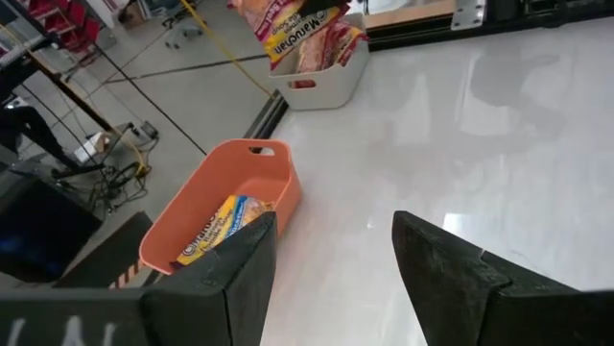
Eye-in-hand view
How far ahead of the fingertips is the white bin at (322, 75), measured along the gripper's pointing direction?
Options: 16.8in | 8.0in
16.8in
